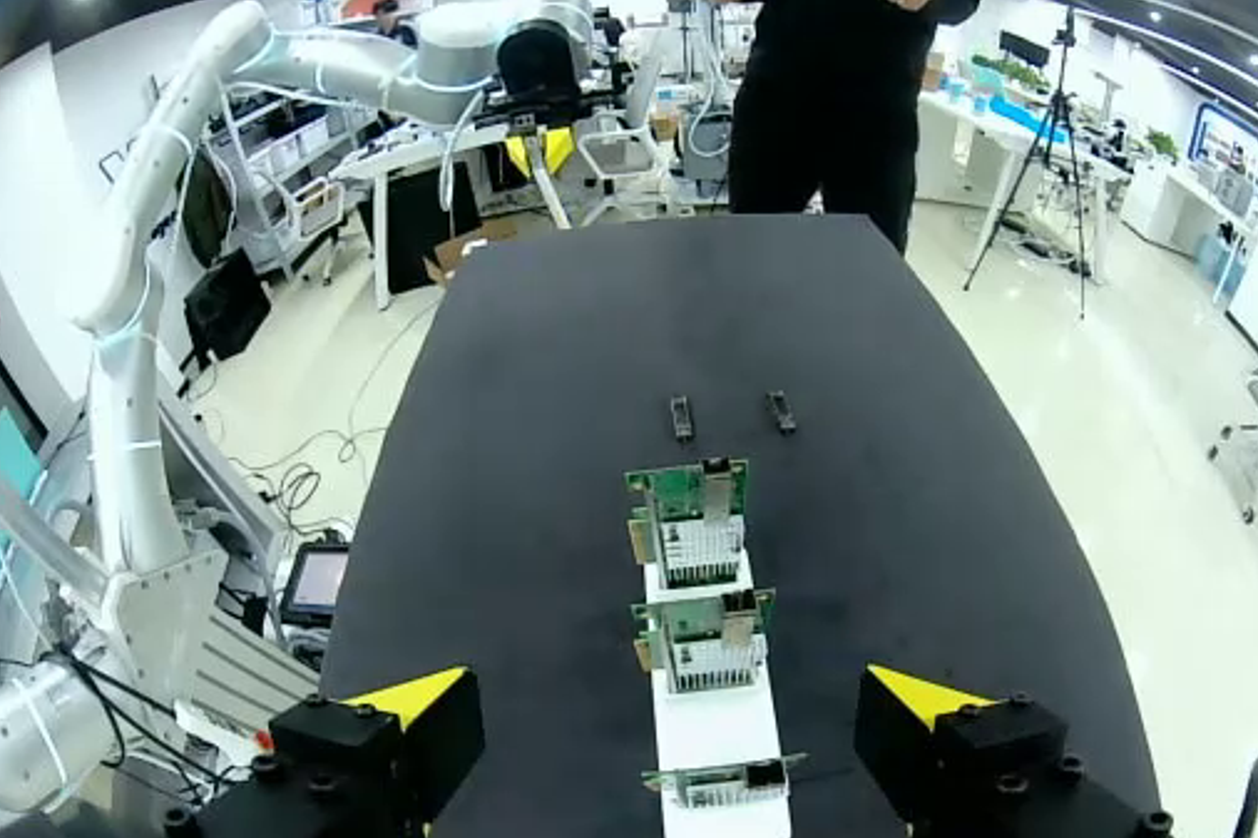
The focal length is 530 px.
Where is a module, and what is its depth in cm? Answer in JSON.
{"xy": [707, 640], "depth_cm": 26.2}
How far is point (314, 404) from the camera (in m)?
1.739
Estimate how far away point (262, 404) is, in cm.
179.3
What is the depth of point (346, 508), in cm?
141.8
